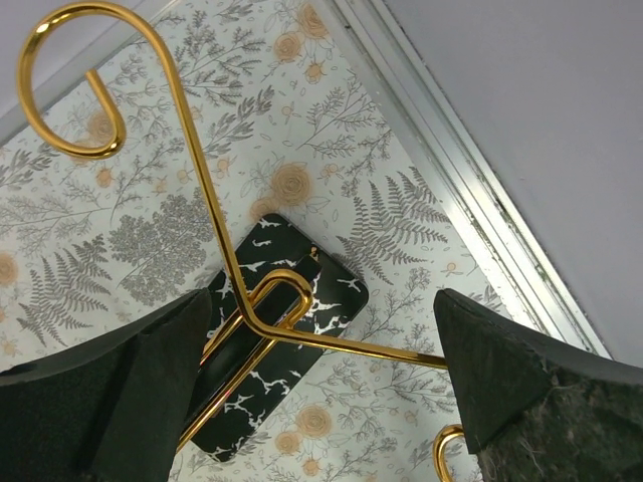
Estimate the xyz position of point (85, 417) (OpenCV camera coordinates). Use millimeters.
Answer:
(-44, 32, 71)

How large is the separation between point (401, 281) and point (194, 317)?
31.4cm

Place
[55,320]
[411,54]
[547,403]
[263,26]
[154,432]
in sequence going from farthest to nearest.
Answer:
[55,320]
[411,54]
[263,26]
[154,432]
[547,403]

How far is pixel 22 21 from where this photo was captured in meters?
0.371

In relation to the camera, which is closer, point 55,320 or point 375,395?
point 375,395

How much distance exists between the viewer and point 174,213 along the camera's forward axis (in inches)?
17.17

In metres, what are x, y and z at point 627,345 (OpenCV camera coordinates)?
(0.325, 0.108, 0.418)

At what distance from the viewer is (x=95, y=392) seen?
7.5 centimetres

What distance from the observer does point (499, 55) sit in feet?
1.276

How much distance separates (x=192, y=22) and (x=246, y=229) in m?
0.227

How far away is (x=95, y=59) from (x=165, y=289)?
26.7 cm

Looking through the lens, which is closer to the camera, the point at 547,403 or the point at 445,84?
the point at 547,403

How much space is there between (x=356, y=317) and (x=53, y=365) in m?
0.364

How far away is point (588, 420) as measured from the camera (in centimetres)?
6.3

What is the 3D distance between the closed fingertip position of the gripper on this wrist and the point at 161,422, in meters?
0.069

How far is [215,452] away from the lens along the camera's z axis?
43.8 centimetres

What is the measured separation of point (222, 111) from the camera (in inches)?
16.51

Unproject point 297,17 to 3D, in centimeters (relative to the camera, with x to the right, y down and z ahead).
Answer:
(-2.8, -23.5, 40.2)

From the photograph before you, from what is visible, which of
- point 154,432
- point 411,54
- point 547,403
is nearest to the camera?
point 547,403

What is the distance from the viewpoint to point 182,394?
11.8cm

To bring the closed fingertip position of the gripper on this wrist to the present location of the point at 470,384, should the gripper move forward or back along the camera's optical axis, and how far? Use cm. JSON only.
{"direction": "back", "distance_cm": 3.6}

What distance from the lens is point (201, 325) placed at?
13.7 centimetres

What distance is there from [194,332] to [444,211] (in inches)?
12.94

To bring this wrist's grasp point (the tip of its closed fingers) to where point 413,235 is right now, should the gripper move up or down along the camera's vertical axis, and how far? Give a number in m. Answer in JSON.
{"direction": "up", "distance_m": 0.029}

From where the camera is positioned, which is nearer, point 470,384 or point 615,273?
point 470,384

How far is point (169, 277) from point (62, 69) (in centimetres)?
26.3

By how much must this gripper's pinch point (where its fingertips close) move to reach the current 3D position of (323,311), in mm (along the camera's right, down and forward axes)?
(-1, 50, 260)
